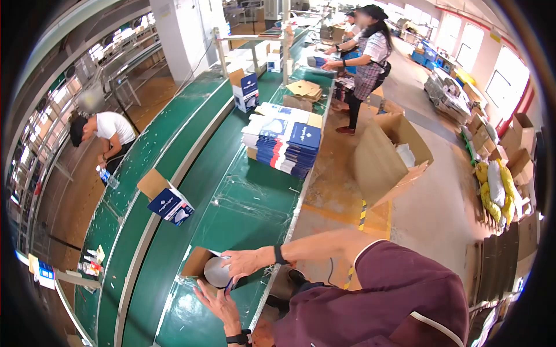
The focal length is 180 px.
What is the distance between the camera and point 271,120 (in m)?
0.83

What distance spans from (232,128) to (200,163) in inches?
12.35

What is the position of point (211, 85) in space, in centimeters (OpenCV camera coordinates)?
(-57.7, -75.9, 137.0)

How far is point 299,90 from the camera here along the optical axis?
1166 millimetres

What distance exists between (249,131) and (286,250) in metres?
0.56

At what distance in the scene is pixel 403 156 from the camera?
4.504 ft

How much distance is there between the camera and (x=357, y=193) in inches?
64.08

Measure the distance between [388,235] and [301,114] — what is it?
59.35 inches

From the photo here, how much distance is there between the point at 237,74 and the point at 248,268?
107.0 centimetres

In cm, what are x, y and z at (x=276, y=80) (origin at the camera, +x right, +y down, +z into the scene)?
(-0.3, -82.9, 147.9)

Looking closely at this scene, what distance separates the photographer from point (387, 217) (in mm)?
1535

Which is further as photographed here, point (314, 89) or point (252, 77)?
point (314, 89)

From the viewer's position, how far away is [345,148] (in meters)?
1.91

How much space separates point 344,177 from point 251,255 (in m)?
1.49

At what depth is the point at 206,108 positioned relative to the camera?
1244 millimetres

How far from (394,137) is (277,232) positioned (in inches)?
59.40

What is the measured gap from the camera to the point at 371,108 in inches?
92.24

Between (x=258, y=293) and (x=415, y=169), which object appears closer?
(x=258, y=293)

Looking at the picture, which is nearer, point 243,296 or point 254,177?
point 243,296

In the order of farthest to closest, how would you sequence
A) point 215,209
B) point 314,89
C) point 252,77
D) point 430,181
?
1. point 430,181
2. point 314,89
3. point 252,77
4. point 215,209

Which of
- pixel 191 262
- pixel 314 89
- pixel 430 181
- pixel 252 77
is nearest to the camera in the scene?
pixel 191 262

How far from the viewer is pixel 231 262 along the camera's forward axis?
1.560 ft

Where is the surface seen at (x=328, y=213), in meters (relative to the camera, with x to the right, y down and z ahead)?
(0.469, 0.378, 1.516)
